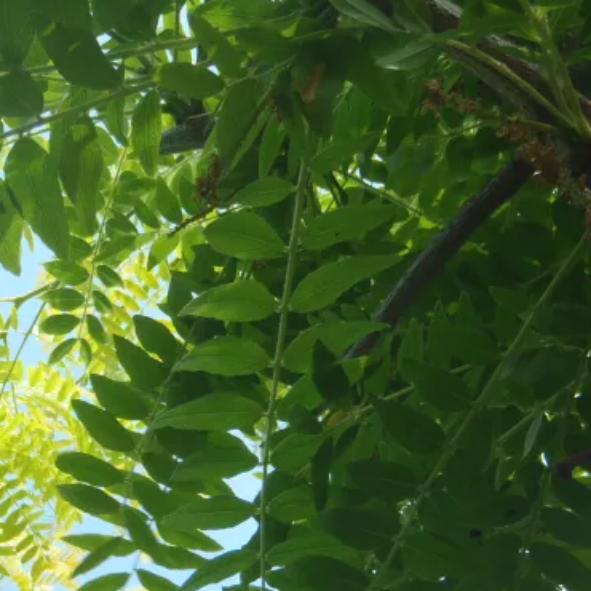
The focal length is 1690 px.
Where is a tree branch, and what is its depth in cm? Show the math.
Location: (444, 249)
Endpoints: (350, 356), (523, 162)
Span in the image = √((523 - 350)² + (356 - 162)²) = 260 px
Real span ≈ 7.8 cm
Distance from the camera = focal length · real span / span in the image = 1690 · 7.8 / 260 = 50.7 cm
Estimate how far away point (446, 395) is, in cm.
51.8
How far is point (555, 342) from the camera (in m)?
0.54
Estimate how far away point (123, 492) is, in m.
0.62
